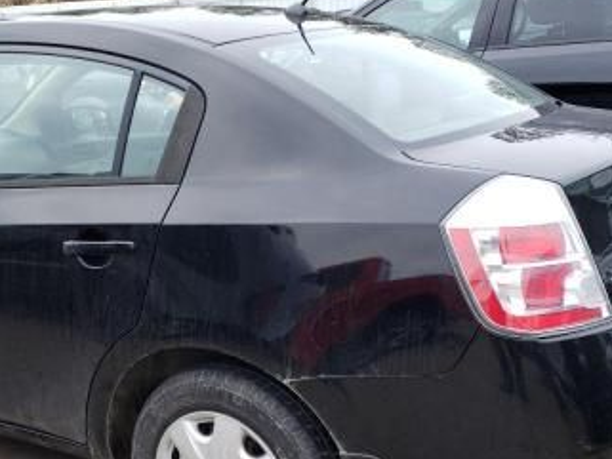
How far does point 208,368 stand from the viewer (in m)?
2.57

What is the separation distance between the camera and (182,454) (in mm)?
2615

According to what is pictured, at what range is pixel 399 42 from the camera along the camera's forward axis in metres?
3.40

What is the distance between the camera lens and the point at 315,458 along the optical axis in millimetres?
2413

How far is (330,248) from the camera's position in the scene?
7.71 ft

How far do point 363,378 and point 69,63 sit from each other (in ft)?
4.40

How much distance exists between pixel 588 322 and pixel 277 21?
1465mm

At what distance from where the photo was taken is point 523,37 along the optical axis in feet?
18.3

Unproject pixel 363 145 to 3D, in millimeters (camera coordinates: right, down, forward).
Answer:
(138, -205, 2475)

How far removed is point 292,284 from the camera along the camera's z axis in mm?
2376

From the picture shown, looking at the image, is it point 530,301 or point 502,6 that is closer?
point 530,301

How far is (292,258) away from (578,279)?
2.14ft

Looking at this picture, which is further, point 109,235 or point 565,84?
point 565,84

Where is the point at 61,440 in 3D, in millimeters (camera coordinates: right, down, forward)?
(-758, 658, 2945)

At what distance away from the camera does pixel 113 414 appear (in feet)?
9.20

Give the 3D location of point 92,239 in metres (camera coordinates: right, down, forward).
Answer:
(-0.59, 0.02, 2.68)

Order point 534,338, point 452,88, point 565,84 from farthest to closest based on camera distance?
point 565,84 → point 452,88 → point 534,338

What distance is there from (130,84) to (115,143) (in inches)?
6.9

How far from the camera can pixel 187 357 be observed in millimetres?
2621

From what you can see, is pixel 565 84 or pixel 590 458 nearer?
pixel 590 458

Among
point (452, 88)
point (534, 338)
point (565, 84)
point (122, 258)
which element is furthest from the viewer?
point (565, 84)

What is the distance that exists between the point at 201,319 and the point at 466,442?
28.4 inches

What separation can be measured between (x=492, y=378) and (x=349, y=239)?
0.46 meters
